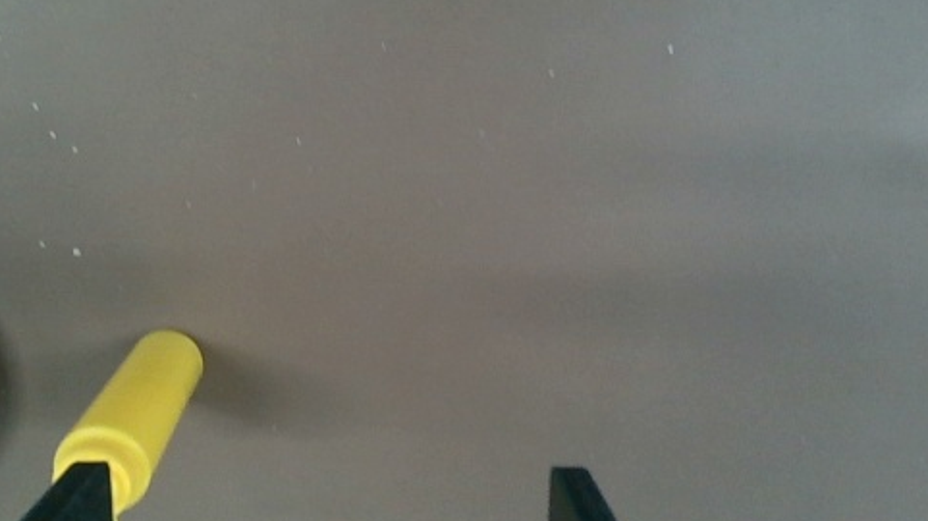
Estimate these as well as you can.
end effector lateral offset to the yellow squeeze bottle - Left 12.1cm.
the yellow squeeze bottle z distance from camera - 38.3cm.
